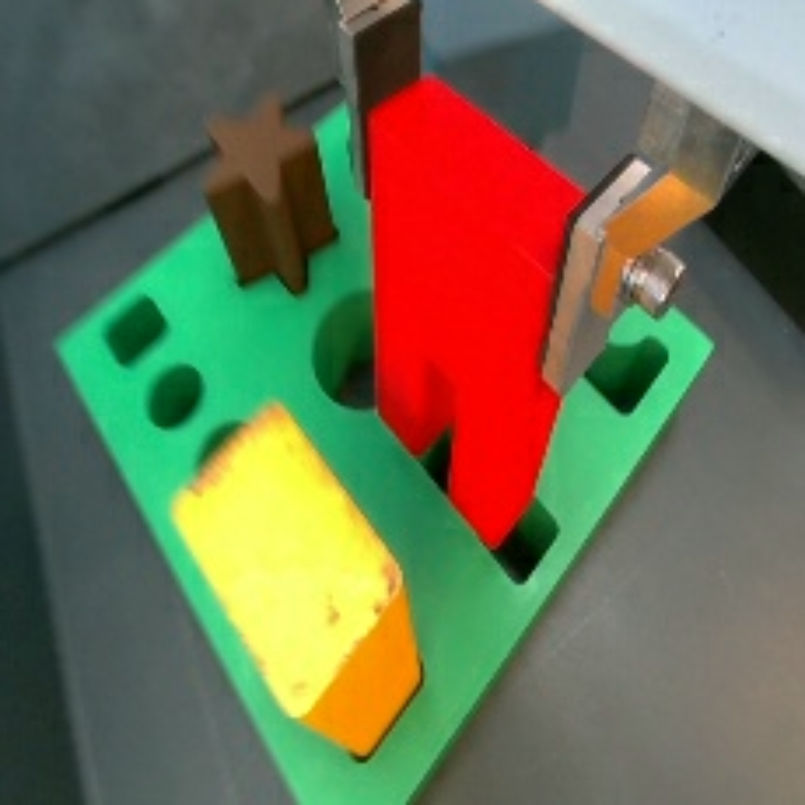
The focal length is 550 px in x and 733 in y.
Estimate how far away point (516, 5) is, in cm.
20.3
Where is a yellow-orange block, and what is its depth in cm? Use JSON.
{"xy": [313, 593], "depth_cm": 11.7}
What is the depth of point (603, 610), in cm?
26.2
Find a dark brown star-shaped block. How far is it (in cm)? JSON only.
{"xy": [264, 190], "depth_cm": 24.0}
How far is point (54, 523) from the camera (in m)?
0.286
